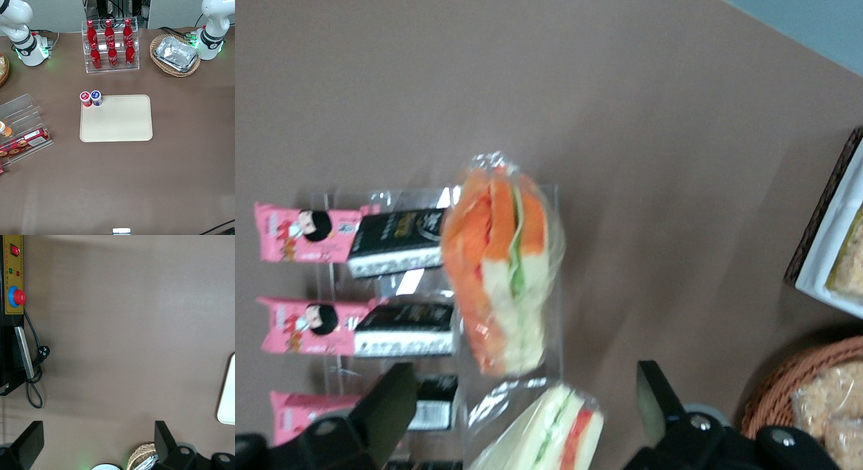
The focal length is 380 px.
> How would the gripper need to translate, in its own coordinates, for its tips to touch the sandwich at [552, 432]?
a: right by 0.9 cm, up by 9.7 cm, forward by 9.6 cm
b: right by 0.9 cm, down by 9.7 cm, forward by 9.6 cm
b
